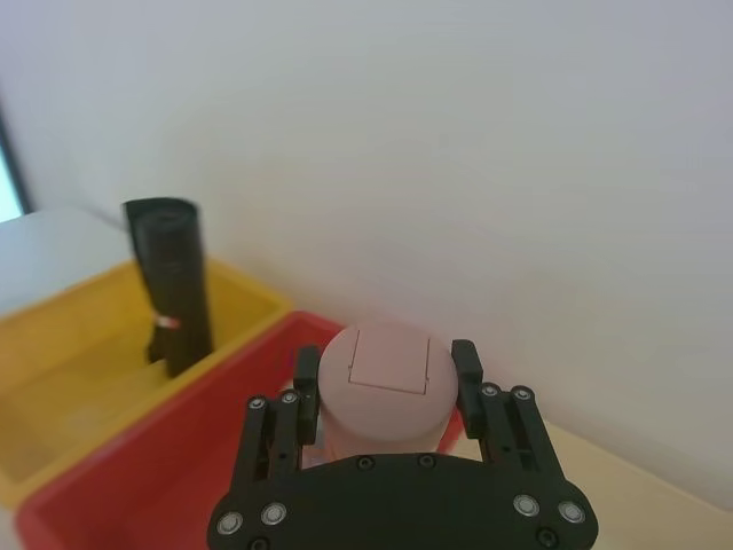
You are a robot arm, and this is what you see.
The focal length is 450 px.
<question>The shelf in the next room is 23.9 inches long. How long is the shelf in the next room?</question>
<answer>The shelf in the next room is 23.9 inches long.</answer>
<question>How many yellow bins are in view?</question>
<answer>There is one yellow bin in view.</answer>
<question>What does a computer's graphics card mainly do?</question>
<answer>It mainly produces the images that are shown on the screen.</answer>
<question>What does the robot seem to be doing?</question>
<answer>Moving a held container at the bins</answer>
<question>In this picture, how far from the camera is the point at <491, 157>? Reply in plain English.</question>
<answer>That's 29.3 centimetres.</answer>
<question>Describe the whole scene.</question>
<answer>A black two-fingered gripper holds a pale pink, round-topped object with a flap on its lid. Behind it are a red bin and a yellow bin, with a dark upright object in the yellow one. A plain, pale wall fills most of the background.</answer>
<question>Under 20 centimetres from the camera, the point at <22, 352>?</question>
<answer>nope</answer>
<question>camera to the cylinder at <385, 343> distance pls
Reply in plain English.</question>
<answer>Depth: 16.0 centimetres.</answer>
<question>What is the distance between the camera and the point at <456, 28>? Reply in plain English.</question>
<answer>It's 27.1 centimetres away.</answer>
